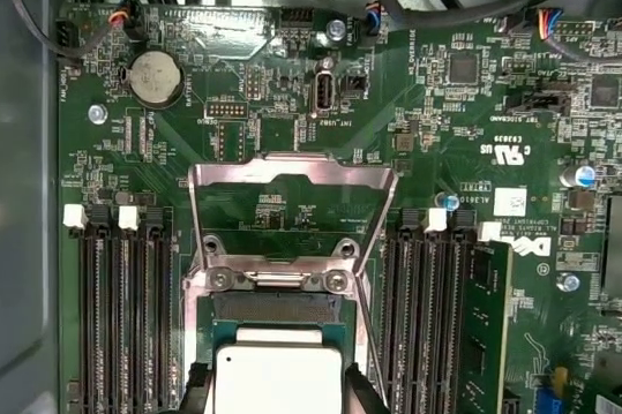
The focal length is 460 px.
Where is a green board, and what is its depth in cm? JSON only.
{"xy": [426, 113], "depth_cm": 18.4}
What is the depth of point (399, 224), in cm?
17.6
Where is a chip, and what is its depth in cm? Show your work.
Pixel: (464, 64)
Endpoints: (463, 53), (463, 83)
Span in pixels = 83 − 53 = 30 px
Physical span ≈ 1.2 cm
Distance from the camera = focal length × physical span / span in pixels = 460 × 1.2 / 30 = 18.4 cm
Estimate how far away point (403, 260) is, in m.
0.185
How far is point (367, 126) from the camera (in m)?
0.184
